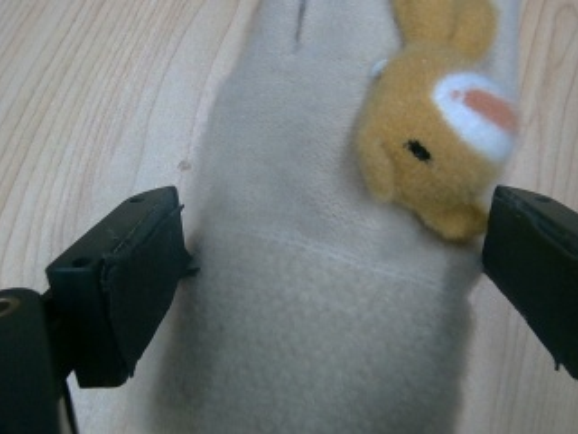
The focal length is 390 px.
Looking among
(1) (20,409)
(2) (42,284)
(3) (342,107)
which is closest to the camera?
(1) (20,409)

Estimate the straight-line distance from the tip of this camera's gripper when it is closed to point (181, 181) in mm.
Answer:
56

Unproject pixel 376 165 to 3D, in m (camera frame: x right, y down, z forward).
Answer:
(0.019, -0.011, 0.084)

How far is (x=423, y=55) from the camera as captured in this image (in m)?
0.089

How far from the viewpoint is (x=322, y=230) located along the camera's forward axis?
8.8 cm

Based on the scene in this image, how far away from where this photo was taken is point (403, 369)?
0.250 ft

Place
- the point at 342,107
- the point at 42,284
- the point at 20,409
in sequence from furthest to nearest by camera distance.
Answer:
1. the point at 42,284
2. the point at 342,107
3. the point at 20,409

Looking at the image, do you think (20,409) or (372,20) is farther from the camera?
(372,20)

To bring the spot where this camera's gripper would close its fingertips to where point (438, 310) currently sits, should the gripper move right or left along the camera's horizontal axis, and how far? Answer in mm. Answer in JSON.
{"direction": "right", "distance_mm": 21}

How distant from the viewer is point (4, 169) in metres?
0.139

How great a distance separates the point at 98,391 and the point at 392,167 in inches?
4.19

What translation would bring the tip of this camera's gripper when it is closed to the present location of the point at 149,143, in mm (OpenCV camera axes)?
(-59, -21, 33)

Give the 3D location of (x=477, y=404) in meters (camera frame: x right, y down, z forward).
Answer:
(0.058, 0.057, 0.116)

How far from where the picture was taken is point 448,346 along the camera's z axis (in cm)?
8.0

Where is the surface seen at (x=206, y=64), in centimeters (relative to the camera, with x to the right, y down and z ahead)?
(-3.1, -5.7, 14.9)

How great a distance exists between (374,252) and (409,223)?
0.010 m

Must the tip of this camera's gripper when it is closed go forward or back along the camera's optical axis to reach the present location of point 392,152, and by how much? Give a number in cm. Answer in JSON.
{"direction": "back", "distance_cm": 2.5}

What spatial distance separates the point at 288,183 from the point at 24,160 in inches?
4.06

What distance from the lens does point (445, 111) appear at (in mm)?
80

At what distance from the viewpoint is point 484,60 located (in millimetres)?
103

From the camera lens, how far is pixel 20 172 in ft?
0.455

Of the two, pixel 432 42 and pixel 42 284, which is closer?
pixel 432 42

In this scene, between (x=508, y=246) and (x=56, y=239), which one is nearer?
(x=508, y=246)

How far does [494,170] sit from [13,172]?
0.490 feet

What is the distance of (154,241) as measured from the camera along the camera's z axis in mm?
83

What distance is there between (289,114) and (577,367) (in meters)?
0.080

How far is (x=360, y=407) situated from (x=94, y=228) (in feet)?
0.213
